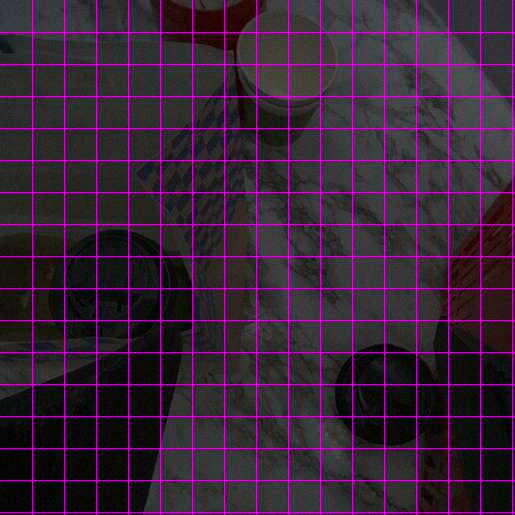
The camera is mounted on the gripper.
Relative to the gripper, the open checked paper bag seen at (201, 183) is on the left.
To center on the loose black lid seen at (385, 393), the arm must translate right.
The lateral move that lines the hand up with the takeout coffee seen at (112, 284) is 14.2cm to the left.
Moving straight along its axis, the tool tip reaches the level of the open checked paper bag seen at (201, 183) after 13.3cm.
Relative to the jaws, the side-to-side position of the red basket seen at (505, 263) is 13.7cm to the right.
